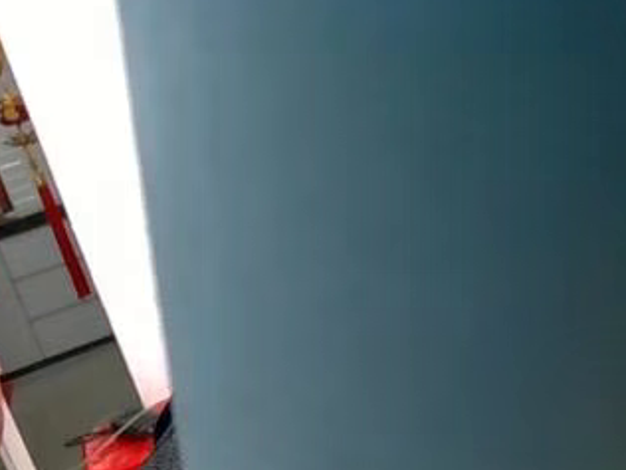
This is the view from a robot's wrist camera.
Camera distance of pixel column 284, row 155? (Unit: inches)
Its depth is about 2 in.
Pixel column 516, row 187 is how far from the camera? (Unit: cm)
It's about 4 cm away.
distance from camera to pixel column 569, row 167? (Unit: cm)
Its depth is about 4 cm.
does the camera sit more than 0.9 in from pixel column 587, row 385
yes
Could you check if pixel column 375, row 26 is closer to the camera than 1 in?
no
